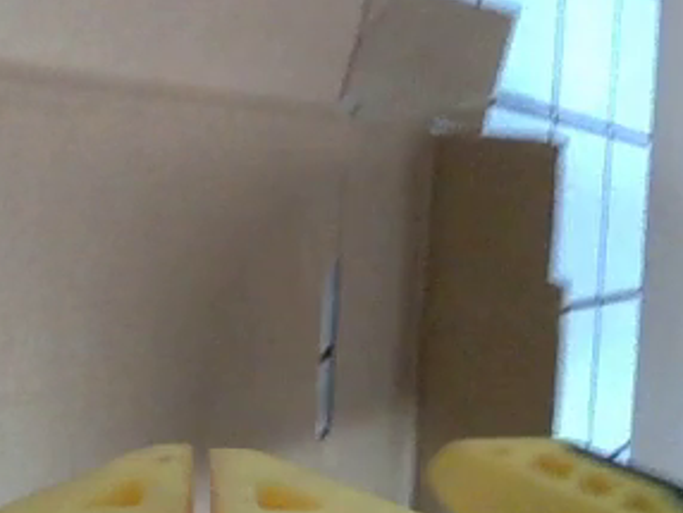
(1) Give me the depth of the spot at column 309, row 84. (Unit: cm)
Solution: 29.8cm
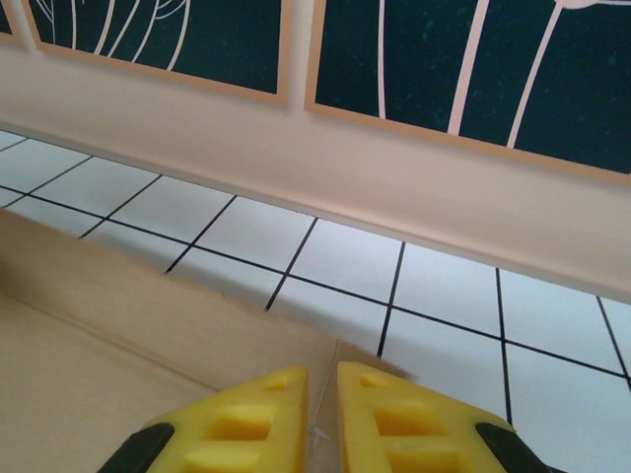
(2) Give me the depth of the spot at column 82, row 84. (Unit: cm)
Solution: 48.0cm
